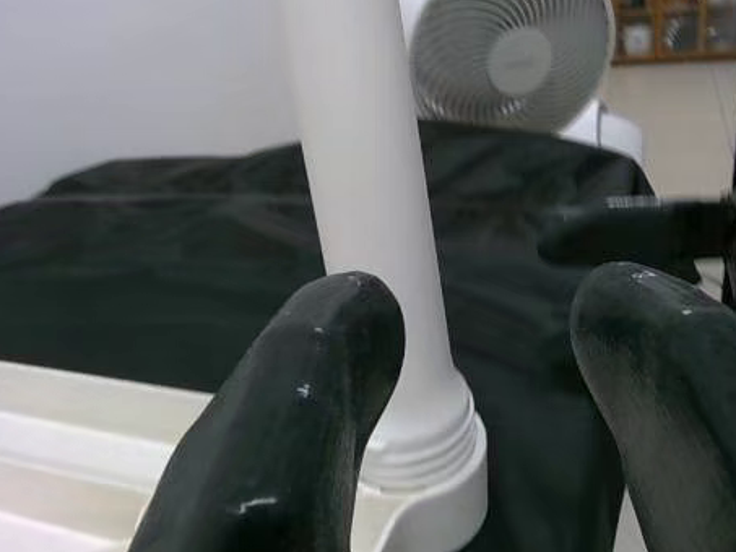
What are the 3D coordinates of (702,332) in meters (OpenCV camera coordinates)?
(0.036, 0.006, 0.069)

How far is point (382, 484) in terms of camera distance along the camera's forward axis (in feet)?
0.859

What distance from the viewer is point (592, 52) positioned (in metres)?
0.756

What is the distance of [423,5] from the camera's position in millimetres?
716

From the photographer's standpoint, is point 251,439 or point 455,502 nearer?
point 251,439

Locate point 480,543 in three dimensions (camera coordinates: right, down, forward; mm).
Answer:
(43, 104, 258)

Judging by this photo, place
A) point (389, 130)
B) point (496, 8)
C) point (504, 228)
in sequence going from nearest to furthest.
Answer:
point (389, 130) → point (504, 228) → point (496, 8)

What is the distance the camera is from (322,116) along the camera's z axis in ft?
0.750

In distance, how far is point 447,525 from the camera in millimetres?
256

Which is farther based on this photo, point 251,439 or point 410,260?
point 410,260

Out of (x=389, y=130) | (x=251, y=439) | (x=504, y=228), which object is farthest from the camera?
(x=504, y=228)

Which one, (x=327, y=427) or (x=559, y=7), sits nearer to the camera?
(x=327, y=427)

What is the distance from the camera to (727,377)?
0.208 ft

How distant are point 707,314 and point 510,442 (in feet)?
0.767

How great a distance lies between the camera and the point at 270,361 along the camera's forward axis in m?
0.071

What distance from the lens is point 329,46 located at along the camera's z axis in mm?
217

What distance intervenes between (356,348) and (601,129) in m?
0.857

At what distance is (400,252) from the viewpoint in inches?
9.71

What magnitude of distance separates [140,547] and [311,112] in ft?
0.615

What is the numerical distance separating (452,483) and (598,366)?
7.06 inches

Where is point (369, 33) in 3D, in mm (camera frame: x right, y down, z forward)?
(0, -81, 217)

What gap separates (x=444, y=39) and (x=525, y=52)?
9.9 cm
